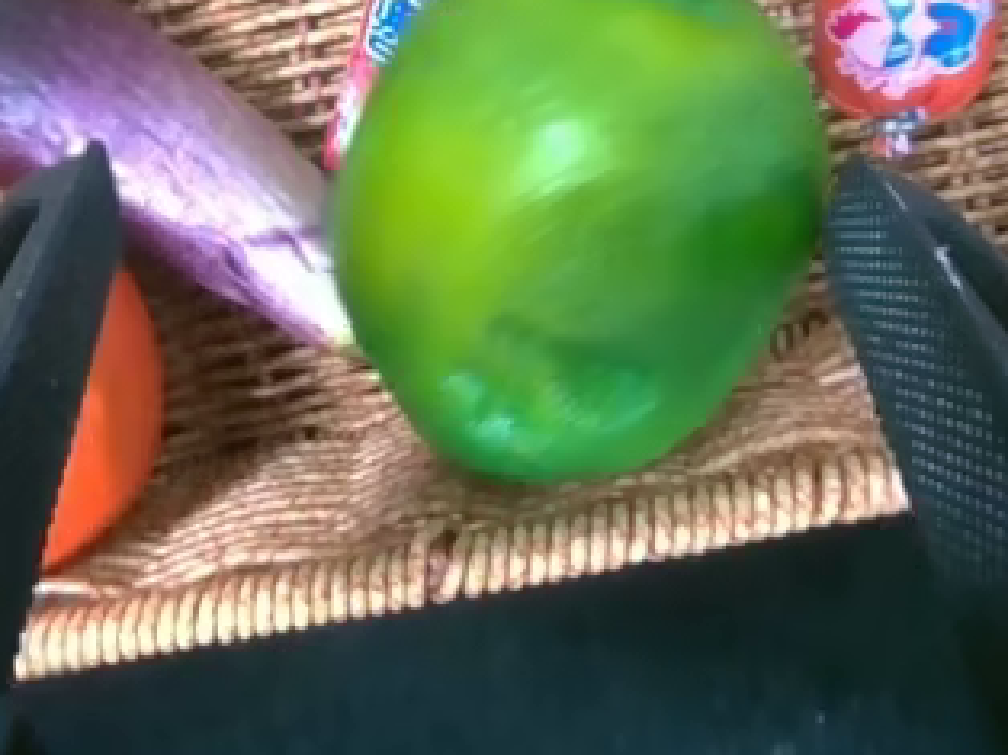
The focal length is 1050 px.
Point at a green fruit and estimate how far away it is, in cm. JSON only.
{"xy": [579, 184], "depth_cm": 12.7}
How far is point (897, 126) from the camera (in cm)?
18.4
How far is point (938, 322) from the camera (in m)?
0.103
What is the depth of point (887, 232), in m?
0.115
